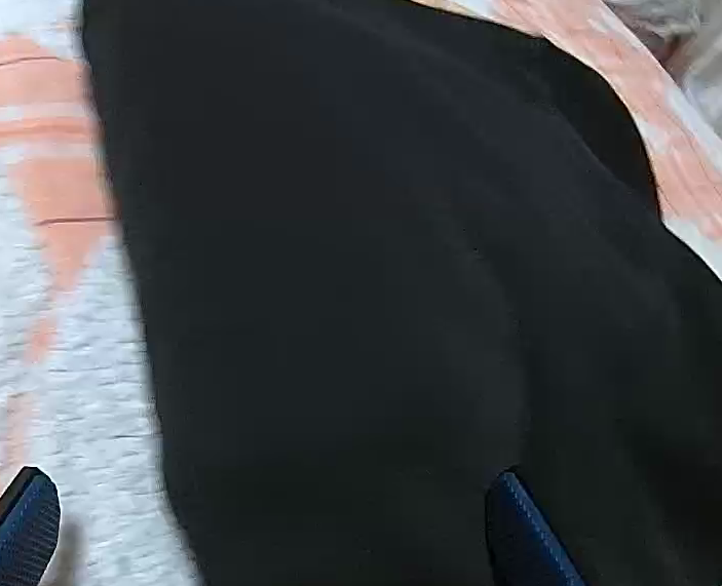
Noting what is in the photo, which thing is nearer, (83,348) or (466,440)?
(466,440)

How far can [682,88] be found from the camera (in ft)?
4.335

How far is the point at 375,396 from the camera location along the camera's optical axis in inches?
4.84

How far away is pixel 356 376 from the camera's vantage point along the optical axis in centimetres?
12.5

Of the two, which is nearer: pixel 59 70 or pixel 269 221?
pixel 269 221

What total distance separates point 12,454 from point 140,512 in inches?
1.29

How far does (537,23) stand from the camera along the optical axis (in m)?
0.413

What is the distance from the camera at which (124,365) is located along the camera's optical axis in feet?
0.494

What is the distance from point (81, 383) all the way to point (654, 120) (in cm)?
41.5

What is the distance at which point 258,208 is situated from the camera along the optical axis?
14.0 centimetres

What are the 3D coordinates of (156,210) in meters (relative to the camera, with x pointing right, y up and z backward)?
(-0.048, 0.020, -0.144)

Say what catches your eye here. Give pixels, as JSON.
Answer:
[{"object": "black garment", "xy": [372, 278]}]

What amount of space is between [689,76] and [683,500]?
57.91 inches

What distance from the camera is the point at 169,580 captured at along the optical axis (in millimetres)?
126

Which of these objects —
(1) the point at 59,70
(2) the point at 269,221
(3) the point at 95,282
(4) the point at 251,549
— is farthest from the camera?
(1) the point at 59,70

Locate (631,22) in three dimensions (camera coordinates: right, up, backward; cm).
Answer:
(63.3, 61.2, -126.0)

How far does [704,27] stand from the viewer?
1.291m
